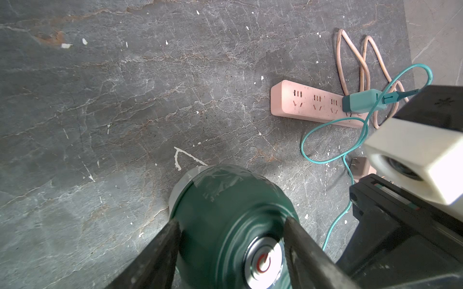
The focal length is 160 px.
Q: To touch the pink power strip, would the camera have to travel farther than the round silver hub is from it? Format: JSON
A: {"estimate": "yes"}
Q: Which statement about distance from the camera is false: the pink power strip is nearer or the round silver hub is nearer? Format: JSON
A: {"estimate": "the pink power strip is nearer"}
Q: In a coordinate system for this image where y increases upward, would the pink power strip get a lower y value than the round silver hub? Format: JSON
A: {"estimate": "no"}
